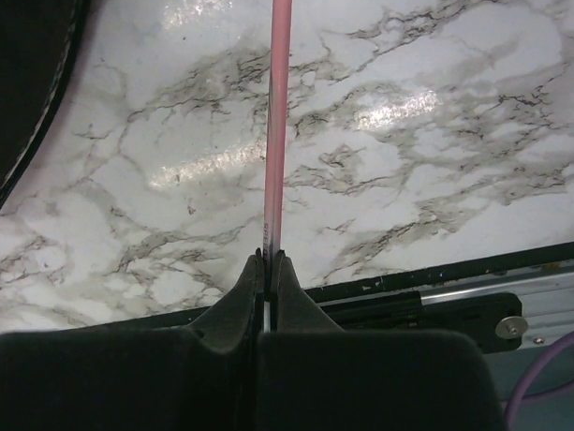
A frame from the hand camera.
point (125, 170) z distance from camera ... 31 centimeters
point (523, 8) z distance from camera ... 23 centimeters
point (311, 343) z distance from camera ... 3 centimeters
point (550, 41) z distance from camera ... 24 centimeters
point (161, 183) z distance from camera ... 31 centimeters
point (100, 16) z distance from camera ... 25 centimeters
